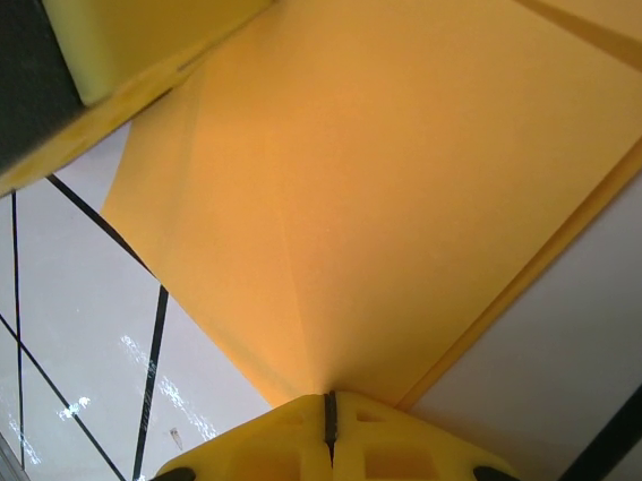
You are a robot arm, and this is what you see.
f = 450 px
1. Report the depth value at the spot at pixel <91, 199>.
Looks like 14.0 cm.
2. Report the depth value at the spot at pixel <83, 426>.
Looks like 18.4 cm.
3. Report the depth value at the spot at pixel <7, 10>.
Looks like 5.1 cm.
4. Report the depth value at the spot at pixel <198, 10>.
Looks like 6.4 cm.
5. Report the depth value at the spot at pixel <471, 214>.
Looks like 6.8 cm.
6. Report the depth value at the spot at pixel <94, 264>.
Looks like 14.8 cm.
